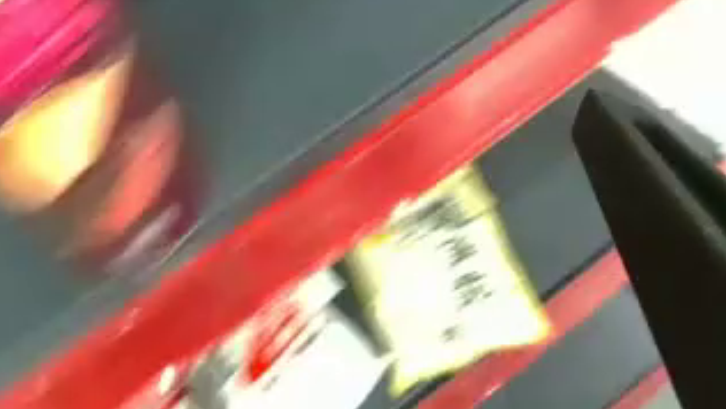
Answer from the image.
how far away is pixel (524, 152) from the camera in this shot
(Unit: cm) 77.8 cm
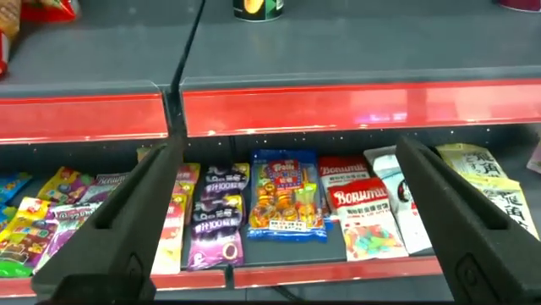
how far away is pixel (346, 93) from the camera in this shot
(Unit: cm) 24.1 cm
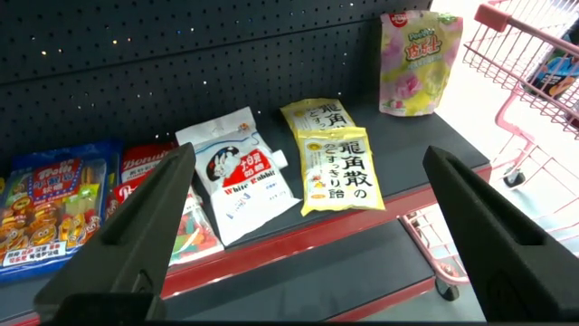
how far away is pixel (459, 234) from the camera in this shot
(Unit: cm) 10.3 cm
